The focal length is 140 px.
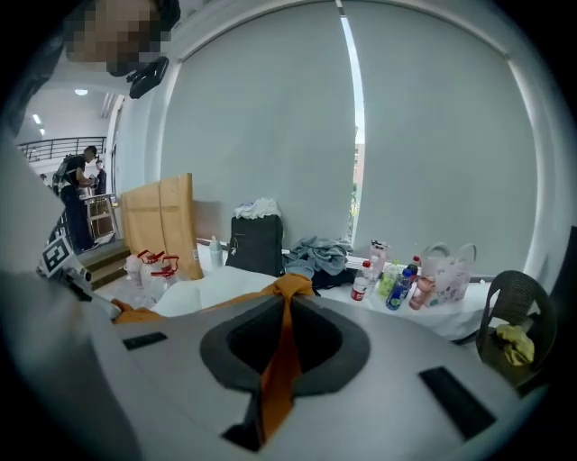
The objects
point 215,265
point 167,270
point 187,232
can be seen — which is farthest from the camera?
point 215,265

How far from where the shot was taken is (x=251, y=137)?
2.388 feet

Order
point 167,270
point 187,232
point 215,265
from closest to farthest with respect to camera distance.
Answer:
point 167,270 < point 187,232 < point 215,265

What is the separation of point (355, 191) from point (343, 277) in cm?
46.6

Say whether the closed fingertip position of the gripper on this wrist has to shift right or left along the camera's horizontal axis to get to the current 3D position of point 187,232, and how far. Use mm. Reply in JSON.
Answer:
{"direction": "left", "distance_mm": 598}

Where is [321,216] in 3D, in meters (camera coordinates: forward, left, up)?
(0.763, -0.198, 0.073)

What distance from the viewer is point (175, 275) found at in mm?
613

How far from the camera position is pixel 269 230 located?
0.744 meters

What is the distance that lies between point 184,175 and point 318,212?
816 millimetres

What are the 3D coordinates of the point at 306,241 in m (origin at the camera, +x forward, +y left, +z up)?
(0.724, -0.108, -0.067)

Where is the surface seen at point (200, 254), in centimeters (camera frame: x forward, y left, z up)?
(98.7, 69.4, -20.3)

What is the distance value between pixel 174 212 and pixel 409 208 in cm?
139.3

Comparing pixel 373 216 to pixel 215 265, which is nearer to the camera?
pixel 373 216

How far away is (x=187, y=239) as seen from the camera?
0.746 metres

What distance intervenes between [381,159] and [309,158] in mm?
376

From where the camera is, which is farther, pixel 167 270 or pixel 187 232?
pixel 187 232

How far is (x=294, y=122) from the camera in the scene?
63.9cm

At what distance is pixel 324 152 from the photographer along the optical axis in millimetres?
655

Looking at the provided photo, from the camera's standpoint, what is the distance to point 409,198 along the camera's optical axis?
1.821 feet

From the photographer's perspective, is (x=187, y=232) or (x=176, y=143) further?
(x=176, y=143)

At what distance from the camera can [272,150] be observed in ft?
2.371

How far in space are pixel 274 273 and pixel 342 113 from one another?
921 millimetres

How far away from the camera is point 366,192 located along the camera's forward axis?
64.2cm

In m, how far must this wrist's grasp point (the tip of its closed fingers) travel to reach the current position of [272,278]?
0.480

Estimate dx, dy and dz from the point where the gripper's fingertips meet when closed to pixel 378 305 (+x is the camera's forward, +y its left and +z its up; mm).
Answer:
(426, -446, -315)

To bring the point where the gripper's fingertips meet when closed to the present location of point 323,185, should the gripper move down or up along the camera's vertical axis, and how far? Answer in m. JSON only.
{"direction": "up", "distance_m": 0.289}

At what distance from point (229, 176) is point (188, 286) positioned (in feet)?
2.306
